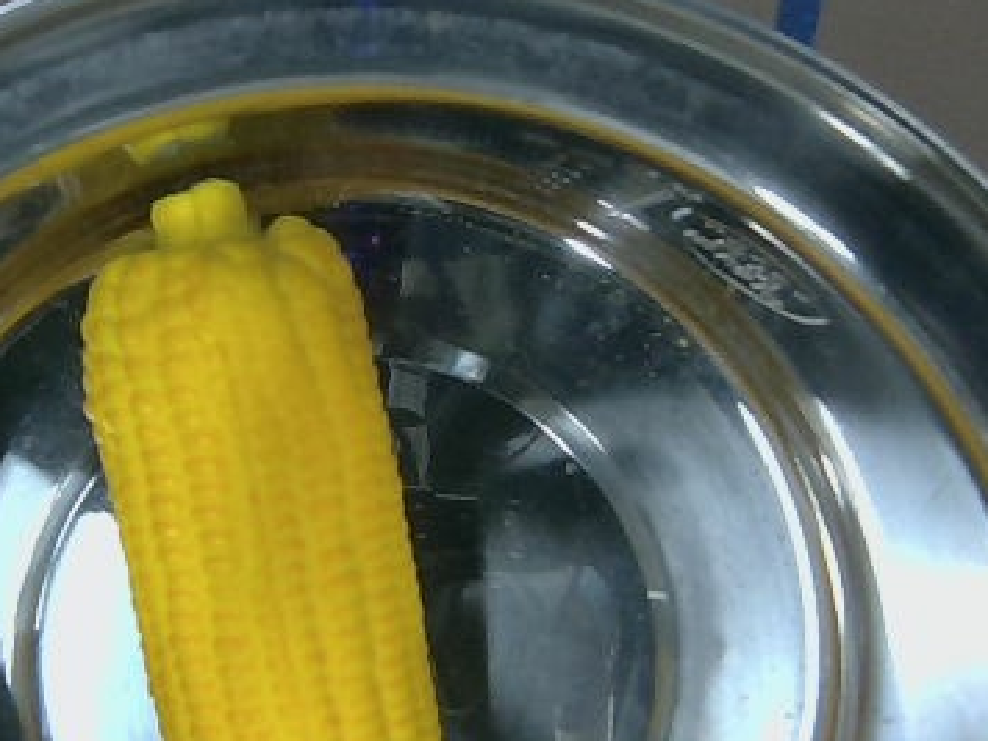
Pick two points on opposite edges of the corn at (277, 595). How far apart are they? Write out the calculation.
Physical size ≈ 4.5 cm
Opposite edges: (139, 626), (413, 565)
Size in the image = √((413 − 139)² + (626 − 565)²) = 281 px
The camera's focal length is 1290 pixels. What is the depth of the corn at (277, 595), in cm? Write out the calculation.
Distance = focal length × physical size ÷ size in the image = 1290 × 4.5 ÷ 281 = 20.7 cm
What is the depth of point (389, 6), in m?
0.166
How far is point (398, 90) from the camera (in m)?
0.173
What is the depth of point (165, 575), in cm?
20.0
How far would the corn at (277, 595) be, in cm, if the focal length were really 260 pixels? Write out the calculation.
Distance = focal length × physical size ÷ size in the image = 260 × 4.5 ÷ 281 = 4.2 cm
